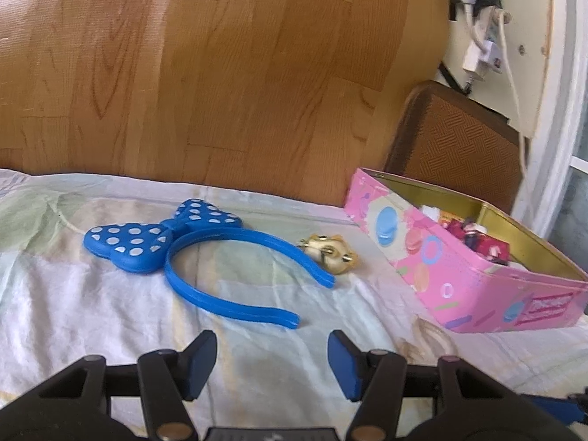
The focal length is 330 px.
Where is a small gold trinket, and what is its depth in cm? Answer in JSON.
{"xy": [330, 253], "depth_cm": 29.6}
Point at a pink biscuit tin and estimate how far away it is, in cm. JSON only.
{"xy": [455, 277], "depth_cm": 25.1}
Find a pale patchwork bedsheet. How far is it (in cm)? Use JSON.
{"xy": [37, 308], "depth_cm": 17.4}
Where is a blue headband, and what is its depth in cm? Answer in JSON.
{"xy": [171, 277], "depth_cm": 23.1}
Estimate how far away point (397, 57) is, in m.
0.403
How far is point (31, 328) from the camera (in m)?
0.158
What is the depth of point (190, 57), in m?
0.364
